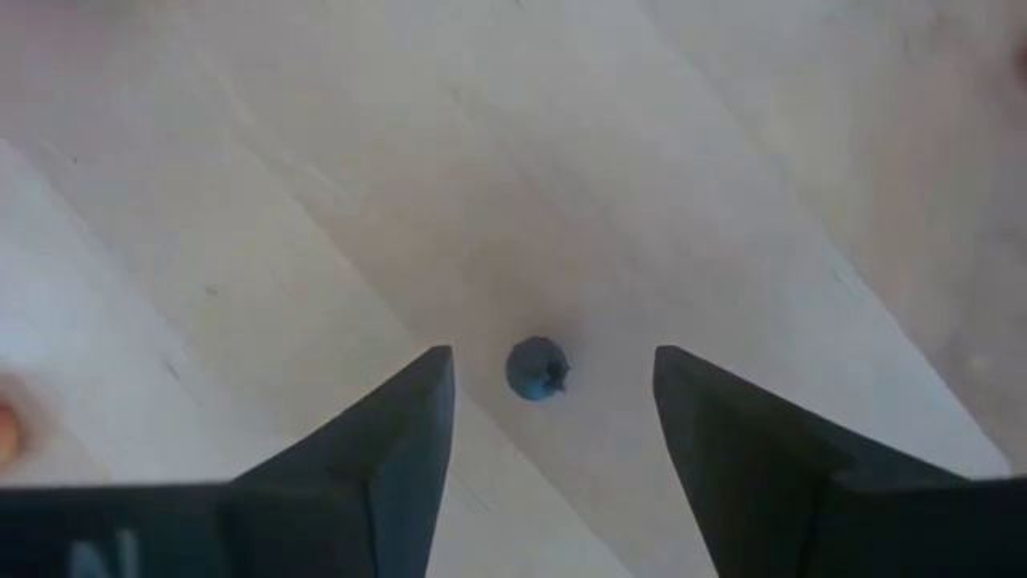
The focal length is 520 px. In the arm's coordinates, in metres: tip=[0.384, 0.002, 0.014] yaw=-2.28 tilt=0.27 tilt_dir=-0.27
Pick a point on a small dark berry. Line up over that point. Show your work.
Small dark berry: at (538, 370)
Spot straight below the gripper: (563, 354)
Offset right in the picture ≈ -0.006 m
Offset up in the picture ≈ -0.004 m
Picture right, in the arm's axes = (cos(yaw), sin(yaw)) = (cos(-2.28), sin(-2.28)) = (-0.651, -0.759)
Picture up, in the arm's axes = (-sin(yaw), cos(yaw)) = (0.759, -0.651)
Move = offset right × picture right + offset up × picture up = -0.006 × (-0.651, -0.759) + (-0.004) × (0.759, -0.651) = (0.001, 0.007) m
Target = tip + move = (0.384, 0.002) + (0.001, 0.007) = (0.385, 0.009) m
Length of the move = √(0.001² + 0.007²) = 0.007 m
Lined up to begin with (within 0.02 m)? 0.007 < 0.02, so yes
